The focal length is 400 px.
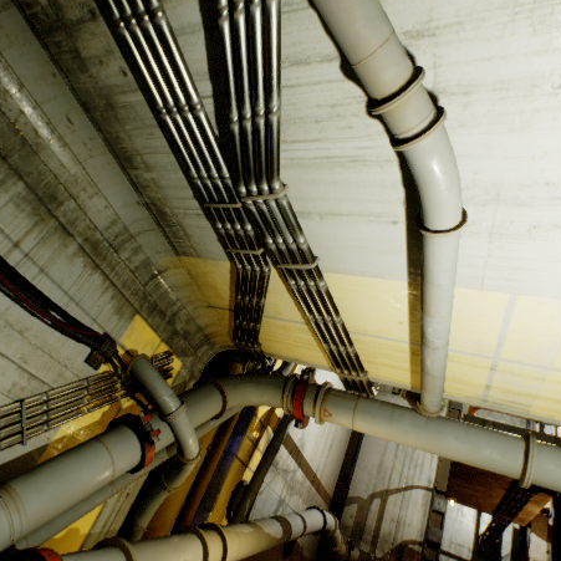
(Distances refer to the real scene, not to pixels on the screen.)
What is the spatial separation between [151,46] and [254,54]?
77 centimetres

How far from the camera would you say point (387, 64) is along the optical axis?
2137 mm

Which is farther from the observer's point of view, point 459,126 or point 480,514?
point 480,514

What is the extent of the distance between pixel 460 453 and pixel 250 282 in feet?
10.9

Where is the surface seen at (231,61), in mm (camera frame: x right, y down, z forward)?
(-315, -1356, 2544)

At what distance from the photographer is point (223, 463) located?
7698 millimetres

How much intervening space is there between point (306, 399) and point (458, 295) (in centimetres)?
298

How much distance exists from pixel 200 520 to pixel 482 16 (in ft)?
26.3

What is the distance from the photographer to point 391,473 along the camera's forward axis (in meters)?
15.6

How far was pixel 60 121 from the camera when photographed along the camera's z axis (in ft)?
11.7

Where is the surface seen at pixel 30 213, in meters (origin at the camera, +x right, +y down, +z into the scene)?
(-2.33, -0.62, 3.55)

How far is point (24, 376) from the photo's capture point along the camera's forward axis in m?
3.63

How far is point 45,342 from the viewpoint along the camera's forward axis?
3.80 metres

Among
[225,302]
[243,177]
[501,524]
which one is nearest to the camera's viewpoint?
[243,177]

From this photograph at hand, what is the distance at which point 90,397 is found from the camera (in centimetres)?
429

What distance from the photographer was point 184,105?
9.70ft

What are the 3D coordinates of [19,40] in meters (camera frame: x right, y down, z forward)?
(-2.08, -1.90, 3.11)

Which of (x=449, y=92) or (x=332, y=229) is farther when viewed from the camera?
(x=332, y=229)

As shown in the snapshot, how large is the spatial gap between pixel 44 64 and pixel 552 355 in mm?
5079

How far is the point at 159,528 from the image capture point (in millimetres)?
5398

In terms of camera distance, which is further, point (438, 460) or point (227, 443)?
point (438, 460)

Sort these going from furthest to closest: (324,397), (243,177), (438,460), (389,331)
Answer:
1. (438,460)
2. (324,397)
3. (389,331)
4. (243,177)

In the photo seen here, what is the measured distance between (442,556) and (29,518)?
49.0 ft
